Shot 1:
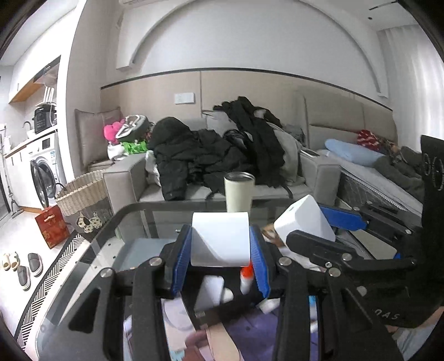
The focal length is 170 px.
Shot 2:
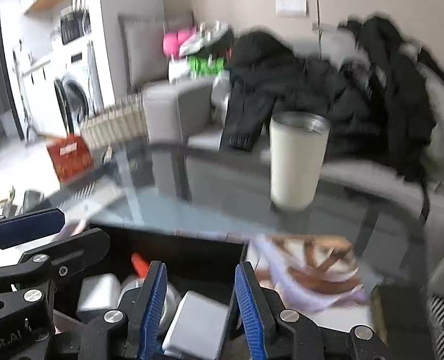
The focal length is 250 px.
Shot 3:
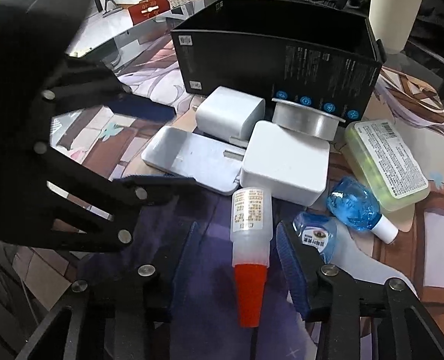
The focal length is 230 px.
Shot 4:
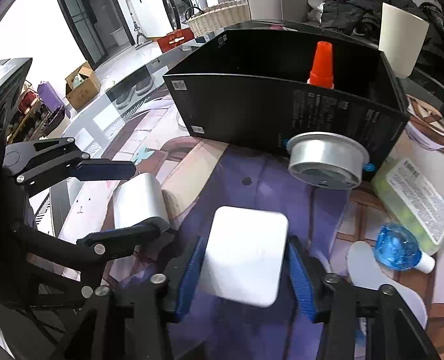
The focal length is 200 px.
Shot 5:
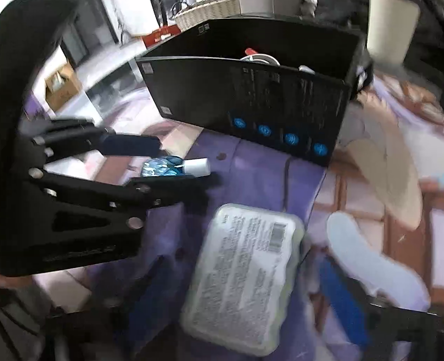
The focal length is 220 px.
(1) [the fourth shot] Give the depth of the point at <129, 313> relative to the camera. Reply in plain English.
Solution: It's 62 millimeters away.
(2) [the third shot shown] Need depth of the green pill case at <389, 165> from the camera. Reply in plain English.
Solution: Approximately 138 millimeters.
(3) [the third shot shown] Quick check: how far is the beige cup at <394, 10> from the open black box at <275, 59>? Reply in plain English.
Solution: Close to 252 millimeters.
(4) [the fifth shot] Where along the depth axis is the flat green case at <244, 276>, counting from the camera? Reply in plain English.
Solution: Around 113 millimeters.
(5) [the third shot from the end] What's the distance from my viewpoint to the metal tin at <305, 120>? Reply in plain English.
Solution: Roughly 146 millimeters.
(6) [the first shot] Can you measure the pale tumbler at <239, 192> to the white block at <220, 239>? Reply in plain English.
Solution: I get 343 millimeters.
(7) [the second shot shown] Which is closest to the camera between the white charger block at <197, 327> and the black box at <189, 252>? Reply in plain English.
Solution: The white charger block is nearer the lens.
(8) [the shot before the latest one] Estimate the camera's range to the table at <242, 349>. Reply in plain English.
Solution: It's about 91 millimeters away.
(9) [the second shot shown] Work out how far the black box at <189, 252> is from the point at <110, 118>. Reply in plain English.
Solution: Around 1002 millimeters.
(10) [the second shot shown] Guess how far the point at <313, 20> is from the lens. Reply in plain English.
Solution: Roughly 1066 millimeters.
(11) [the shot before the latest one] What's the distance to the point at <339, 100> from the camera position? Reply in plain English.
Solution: 91 millimeters.
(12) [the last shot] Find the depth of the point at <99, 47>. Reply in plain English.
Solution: That's 2543 millimeters.
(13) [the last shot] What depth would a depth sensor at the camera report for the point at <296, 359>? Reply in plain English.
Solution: It's about 83 millimeters away.
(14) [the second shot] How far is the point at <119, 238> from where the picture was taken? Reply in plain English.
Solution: Its depth is about 257 millimeters.
